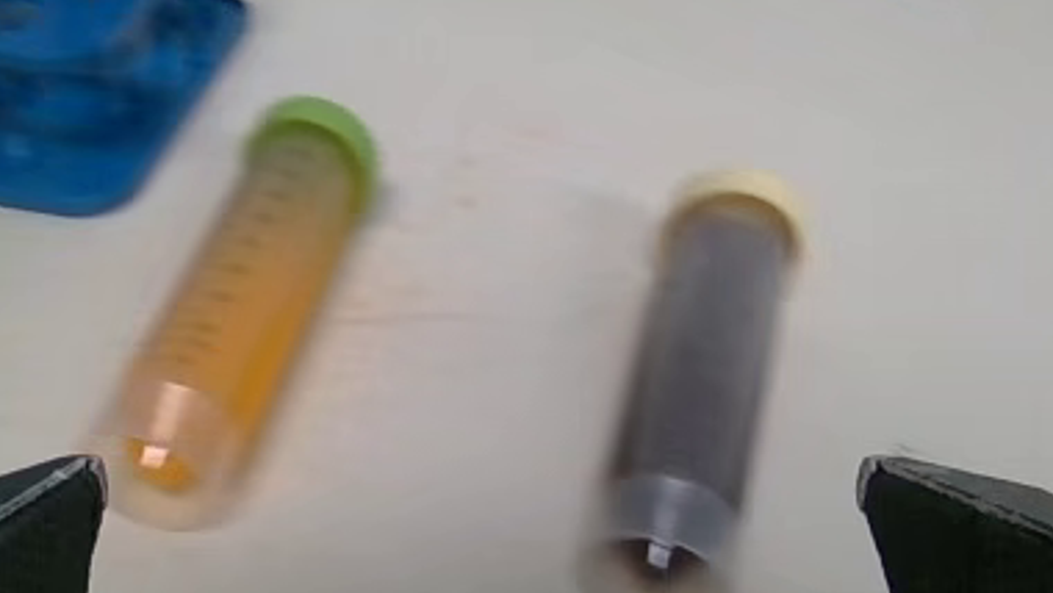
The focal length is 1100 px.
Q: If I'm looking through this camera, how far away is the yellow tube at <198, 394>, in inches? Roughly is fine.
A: 8
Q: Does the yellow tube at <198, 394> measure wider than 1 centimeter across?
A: yes
